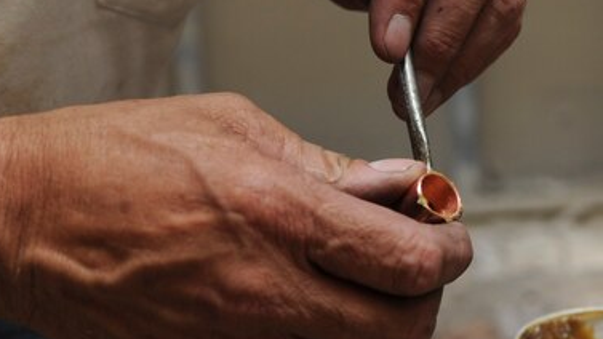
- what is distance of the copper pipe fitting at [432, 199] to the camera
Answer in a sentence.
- I'd say 23.4 inches.
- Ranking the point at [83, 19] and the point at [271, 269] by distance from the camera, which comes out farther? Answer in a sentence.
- The point at [83, 19] is the farther one.
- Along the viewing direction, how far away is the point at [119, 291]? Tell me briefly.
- Close to 22.6 inches.
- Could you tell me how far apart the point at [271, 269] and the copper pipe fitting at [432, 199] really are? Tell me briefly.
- ~2.3 inches
